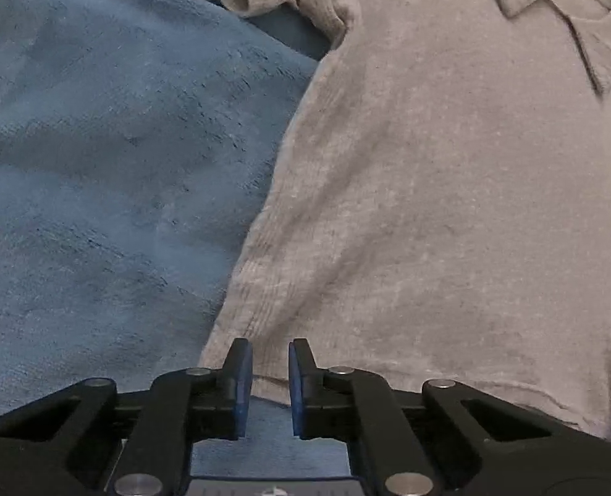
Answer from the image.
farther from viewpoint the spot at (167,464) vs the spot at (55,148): The spot at (55,148).
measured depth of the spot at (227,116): 17.8 centimeters.
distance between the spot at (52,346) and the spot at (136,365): 3.3 centimeters.
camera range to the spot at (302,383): 10.7 centimeters.
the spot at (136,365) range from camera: 15.9 centimeters.
